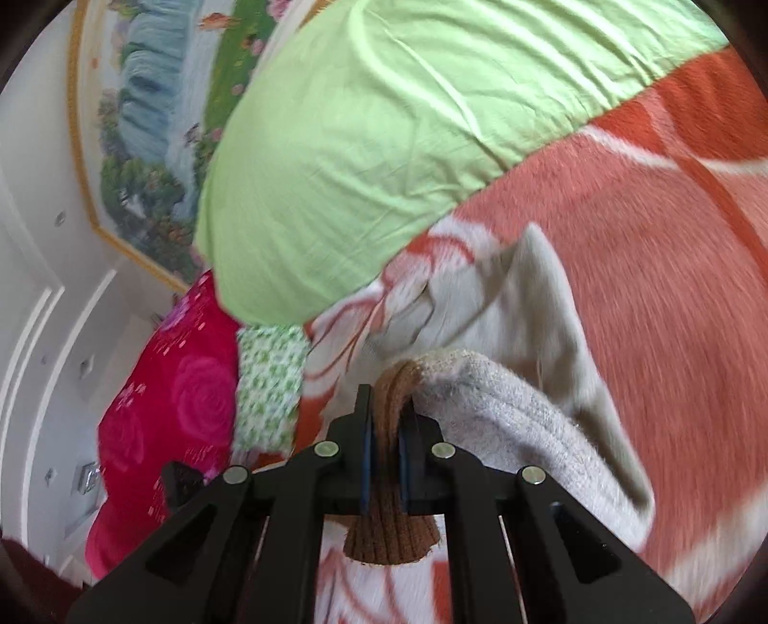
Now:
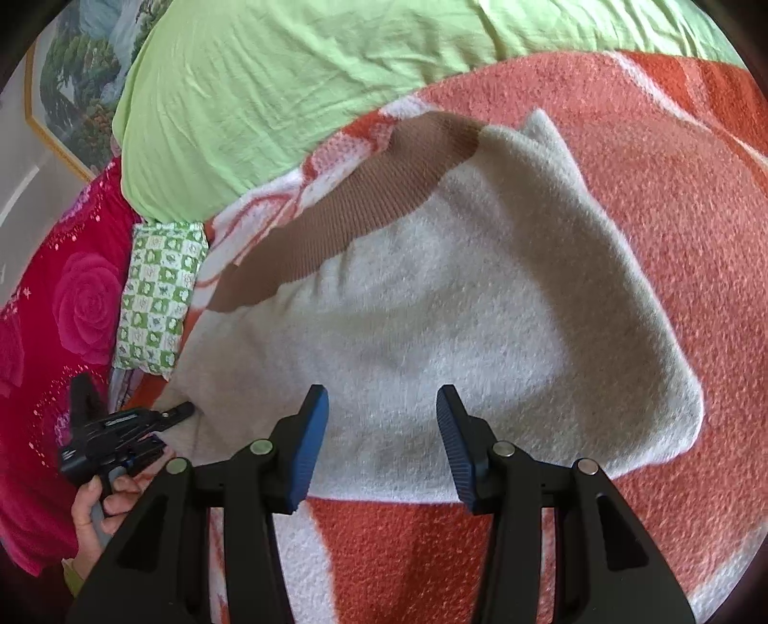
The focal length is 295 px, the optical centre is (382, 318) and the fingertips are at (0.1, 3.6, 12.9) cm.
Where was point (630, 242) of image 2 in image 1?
[605, 321]
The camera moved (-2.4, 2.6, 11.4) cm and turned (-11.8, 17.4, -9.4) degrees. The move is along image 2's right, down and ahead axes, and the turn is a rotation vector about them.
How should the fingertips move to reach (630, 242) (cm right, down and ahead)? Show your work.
Same point in image 1: (605, 321)
Lens distortion: too large to triangulate
Depth by eye ≈ 12.1 cm
Right of the camera ≈ 14.4 cm
Down from the camera ≈ -4.4 cm
From the fingertips = (right, down, depth) − fingertips = (14.4, -4.4, 12.1) − (0.1, 3.6, 12.9) = (14.3, -8.0, -0.8) cm
Between the fingers? no
